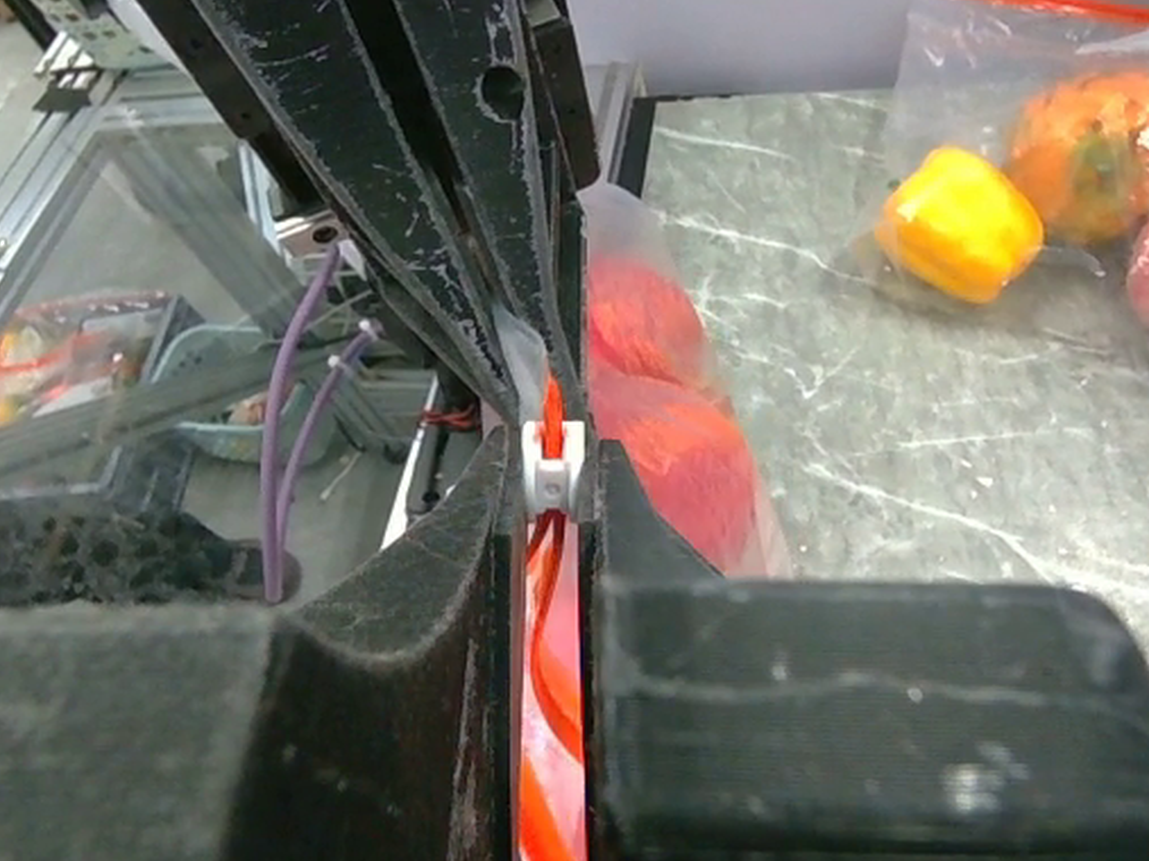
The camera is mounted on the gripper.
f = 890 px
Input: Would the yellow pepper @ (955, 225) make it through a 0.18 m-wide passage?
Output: yes
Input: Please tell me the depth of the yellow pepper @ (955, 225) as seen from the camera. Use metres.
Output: approx. 0.484 m
